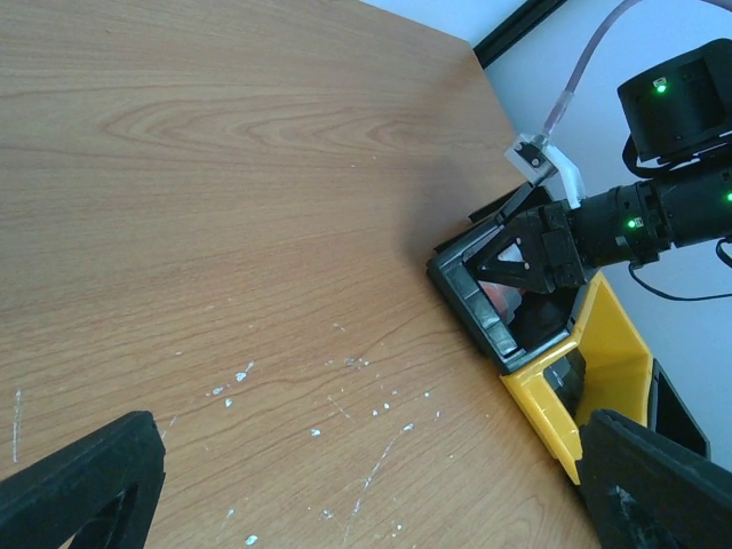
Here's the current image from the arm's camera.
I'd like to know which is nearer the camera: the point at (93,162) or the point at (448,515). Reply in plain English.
The nearer one is the point at (93,162).

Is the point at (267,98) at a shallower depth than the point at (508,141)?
Yes.

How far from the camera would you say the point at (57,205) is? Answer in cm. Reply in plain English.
I'd say 23.2 centimetres.

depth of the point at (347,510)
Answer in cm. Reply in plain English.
It's 27.0 centimetres away.

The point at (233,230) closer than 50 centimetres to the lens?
Yes.

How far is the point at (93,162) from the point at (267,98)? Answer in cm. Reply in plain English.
About 15.8 centimetres apart.

